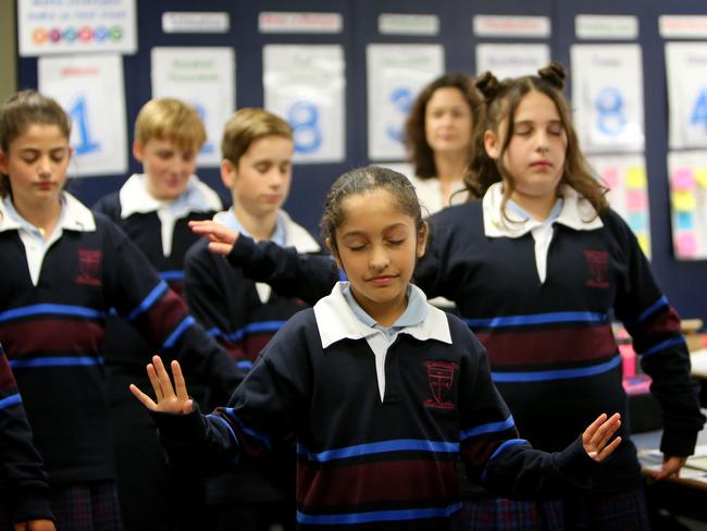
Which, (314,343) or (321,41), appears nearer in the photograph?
(314,343)

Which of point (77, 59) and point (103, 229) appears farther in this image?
point (77, 59)

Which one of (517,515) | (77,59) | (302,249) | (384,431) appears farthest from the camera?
(77,59)

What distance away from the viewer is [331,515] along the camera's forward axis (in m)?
1.78

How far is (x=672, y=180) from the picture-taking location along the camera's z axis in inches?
197

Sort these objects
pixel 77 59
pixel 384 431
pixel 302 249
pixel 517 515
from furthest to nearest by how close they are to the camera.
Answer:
1. pixel 77 59
2. pixel 302 249
3. pixel 517 515
4. pixel 384 431

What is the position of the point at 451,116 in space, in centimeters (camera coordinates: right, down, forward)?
(37, -56, 358)

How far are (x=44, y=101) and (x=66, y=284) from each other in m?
0.54

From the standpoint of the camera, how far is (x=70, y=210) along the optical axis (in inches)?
103

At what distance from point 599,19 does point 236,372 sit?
3215mm

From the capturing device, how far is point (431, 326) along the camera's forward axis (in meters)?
1.85

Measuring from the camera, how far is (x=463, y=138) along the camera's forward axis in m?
3.52

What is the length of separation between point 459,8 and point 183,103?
1786 mm

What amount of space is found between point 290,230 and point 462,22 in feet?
6.87

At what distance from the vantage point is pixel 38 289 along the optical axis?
2.45m

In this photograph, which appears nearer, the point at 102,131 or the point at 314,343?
the point at 314,343

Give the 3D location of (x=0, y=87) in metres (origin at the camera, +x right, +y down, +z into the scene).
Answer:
(-1.58, -0.80, 4.24)

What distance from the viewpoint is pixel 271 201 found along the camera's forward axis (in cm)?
305

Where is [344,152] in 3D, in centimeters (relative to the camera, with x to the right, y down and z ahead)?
(-5, -55, 465)

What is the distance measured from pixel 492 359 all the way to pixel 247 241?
2.30ft

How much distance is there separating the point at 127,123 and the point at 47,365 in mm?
2163

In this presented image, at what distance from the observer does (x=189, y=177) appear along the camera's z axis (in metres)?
3.55

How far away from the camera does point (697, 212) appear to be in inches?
198
